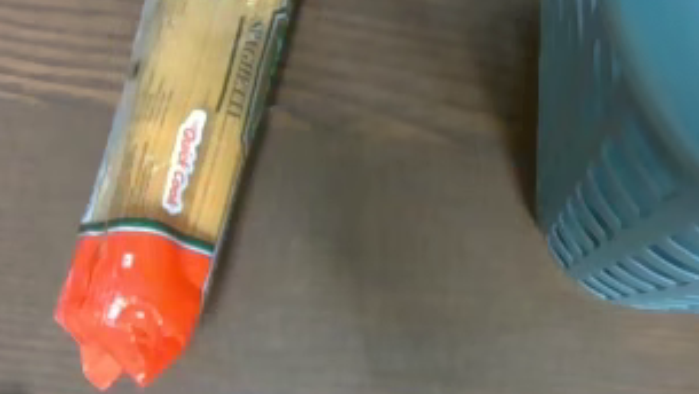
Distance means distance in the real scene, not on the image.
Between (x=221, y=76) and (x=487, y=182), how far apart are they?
146mm

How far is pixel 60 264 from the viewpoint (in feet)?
1.287

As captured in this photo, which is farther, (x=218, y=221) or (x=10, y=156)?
(x=10, y=156)

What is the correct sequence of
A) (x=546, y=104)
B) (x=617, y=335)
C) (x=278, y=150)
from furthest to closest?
(x=278, y=150), (x=617, y=335), (x=546, y=104)

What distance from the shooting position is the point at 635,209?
0.652ft

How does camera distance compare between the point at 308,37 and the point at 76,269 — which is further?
the point at 308,37

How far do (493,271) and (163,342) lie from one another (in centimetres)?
16.6

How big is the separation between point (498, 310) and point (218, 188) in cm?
15.2

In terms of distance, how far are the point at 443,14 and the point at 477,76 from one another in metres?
0.043

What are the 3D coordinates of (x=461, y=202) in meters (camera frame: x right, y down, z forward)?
(0.061, 0.003, 0.398)

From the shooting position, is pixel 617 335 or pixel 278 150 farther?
pixel 278 150

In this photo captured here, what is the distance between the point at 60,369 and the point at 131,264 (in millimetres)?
88

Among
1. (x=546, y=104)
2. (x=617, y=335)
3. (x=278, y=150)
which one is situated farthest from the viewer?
(x=278, y=150)

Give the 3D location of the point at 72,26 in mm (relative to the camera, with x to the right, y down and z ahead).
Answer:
(-145, -91, 430)

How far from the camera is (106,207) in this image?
0.349 m

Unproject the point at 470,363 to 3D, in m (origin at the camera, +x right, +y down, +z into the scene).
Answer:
(0.062, 0.085, 0.374)

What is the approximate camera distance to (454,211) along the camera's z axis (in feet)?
1.301

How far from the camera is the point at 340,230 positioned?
395mm

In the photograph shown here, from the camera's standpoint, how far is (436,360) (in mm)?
375

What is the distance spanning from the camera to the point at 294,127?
0.412m

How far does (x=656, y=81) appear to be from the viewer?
0.387 feet

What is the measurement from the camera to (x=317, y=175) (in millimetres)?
404
